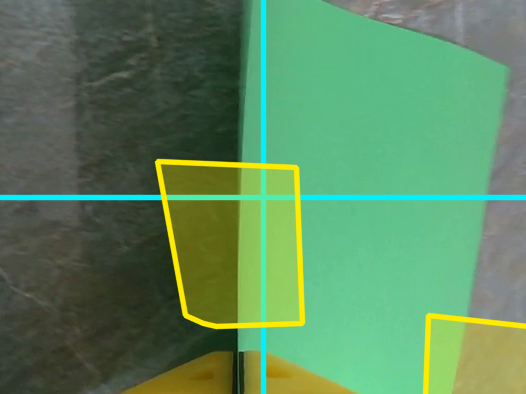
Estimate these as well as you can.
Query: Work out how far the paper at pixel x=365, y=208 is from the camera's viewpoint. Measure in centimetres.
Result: 14.3
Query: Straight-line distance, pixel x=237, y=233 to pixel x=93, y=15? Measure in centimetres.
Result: 5.9
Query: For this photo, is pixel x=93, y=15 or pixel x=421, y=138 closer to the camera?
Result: pixel x=93, y=15
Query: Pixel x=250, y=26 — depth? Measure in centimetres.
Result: 10.0
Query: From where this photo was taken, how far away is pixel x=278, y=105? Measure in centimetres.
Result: 11.0
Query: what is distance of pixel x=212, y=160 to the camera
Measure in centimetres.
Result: 10.0
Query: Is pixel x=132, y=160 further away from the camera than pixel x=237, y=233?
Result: No
